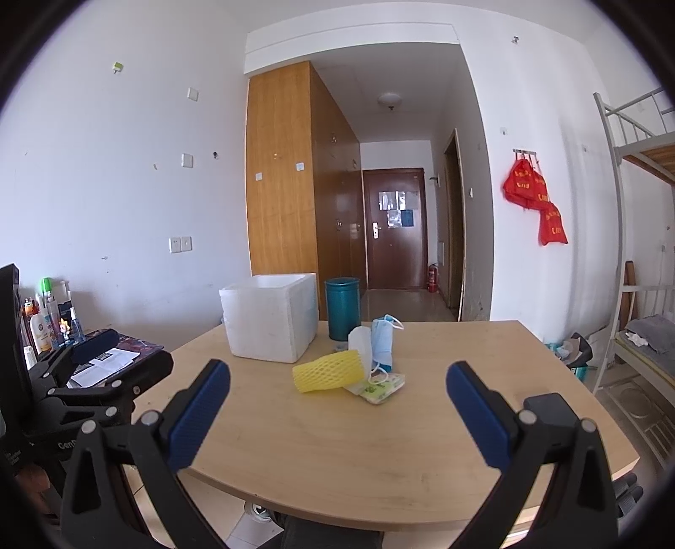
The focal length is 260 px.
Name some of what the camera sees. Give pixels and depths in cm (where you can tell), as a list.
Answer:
- white soft roll [360, 342]: 47.9 cm
- yellow foam net sleeve [329, 372]
- white foam box [270, 321]: 50.6 cm
- green-white packet [380, 387]: 38.9 cm
- blue face mask [383, 340]: 51.2 cm

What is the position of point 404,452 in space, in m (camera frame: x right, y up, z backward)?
(0.082, -0.204, -0.267)

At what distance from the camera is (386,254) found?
4267 mm

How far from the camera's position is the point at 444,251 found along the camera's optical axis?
3.408 meters

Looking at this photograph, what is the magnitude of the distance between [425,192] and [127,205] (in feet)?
13.261

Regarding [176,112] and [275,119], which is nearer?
[176,112]

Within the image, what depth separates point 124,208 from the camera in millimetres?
884

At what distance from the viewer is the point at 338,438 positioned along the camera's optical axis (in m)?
0.303

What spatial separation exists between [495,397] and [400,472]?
0.234 metres

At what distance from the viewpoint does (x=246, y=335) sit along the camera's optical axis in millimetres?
531

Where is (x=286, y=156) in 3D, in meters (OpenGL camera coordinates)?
(-0.400, 1.010, -1.792)

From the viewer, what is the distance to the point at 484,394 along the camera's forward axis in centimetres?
7.8

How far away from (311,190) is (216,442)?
5.877 ft

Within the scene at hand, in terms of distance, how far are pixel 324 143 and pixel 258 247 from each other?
1068 millimetres

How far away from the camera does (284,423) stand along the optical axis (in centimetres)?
33.5

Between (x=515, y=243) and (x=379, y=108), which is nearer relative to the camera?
(x=515, y=243)

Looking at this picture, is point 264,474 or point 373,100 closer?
point 264,474

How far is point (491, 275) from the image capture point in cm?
158.6
